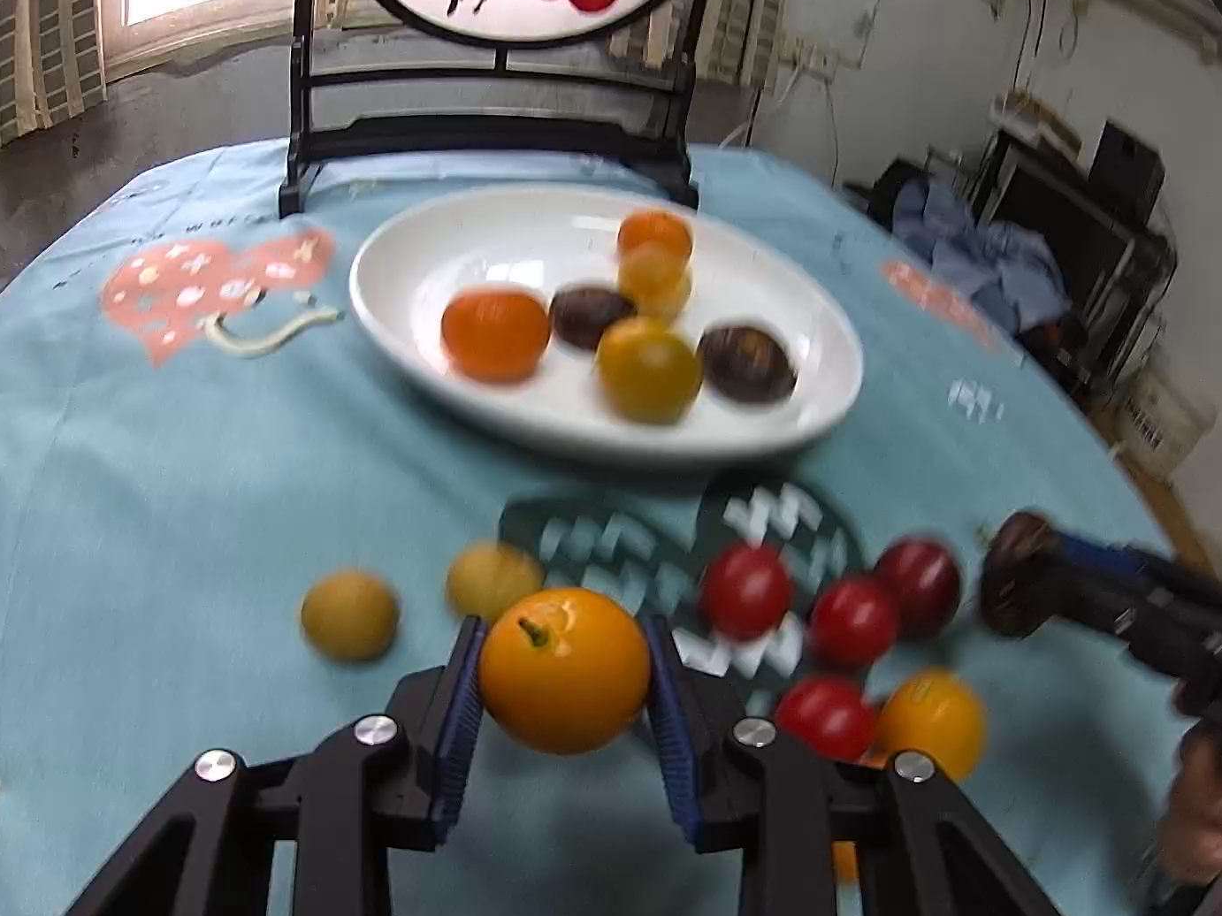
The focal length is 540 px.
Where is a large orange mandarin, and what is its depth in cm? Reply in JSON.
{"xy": [564, 661], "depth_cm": 9.3}
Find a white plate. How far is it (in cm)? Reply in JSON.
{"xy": [540, 238], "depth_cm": 32.0}
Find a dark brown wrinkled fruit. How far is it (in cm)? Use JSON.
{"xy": [746, 366], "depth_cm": 22.0}
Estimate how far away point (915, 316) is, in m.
0.351
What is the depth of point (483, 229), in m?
0.308
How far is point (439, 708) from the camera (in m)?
0.083
